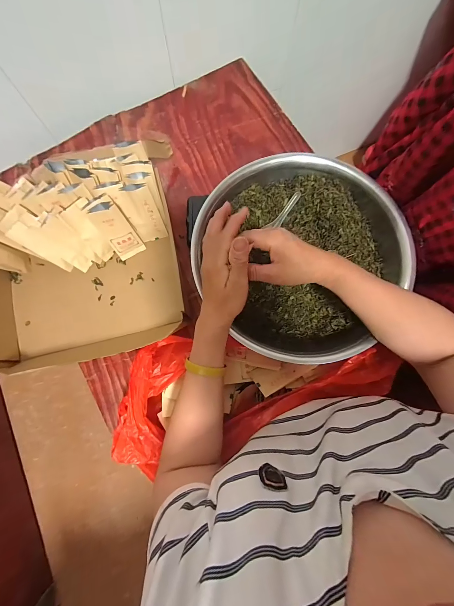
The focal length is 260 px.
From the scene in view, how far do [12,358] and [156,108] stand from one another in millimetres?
569

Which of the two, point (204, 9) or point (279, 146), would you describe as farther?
point (204, 9)

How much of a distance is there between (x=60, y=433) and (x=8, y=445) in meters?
0.17

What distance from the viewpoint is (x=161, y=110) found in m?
0.56

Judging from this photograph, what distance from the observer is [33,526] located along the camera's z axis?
0.81 meters

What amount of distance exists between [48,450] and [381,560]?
0.99 metres

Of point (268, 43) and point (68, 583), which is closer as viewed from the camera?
point (68, 583)

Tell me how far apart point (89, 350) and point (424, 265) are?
60.3 centimetres

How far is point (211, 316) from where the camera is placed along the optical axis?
1.072 feet

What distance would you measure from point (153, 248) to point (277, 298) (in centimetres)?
25.5

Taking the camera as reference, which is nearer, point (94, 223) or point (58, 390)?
point (94, 223)

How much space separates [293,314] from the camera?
1.491 feet

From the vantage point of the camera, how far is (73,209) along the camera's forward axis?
419 millimetres

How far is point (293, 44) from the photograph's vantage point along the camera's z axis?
0.94m

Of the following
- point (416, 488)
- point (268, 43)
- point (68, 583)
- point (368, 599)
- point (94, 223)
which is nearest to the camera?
point (368, 599)

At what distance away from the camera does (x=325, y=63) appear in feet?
3.26

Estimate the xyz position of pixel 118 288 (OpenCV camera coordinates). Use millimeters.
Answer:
(-205, -27, 489)

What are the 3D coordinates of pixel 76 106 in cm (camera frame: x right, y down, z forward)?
(-34.5, -44.9, 59.3)

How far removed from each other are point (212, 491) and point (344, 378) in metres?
0.24

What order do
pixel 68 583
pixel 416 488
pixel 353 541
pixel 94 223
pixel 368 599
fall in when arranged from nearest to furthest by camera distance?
pixel 368 599 < pixel 353 541 < pixel 416 488 < pixel 94 223 < pixel 68 583

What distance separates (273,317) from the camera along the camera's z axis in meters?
0.46

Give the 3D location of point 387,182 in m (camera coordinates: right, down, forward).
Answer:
(0.259, -0.195, 0.418)

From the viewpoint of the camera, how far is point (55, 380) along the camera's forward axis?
0.93m
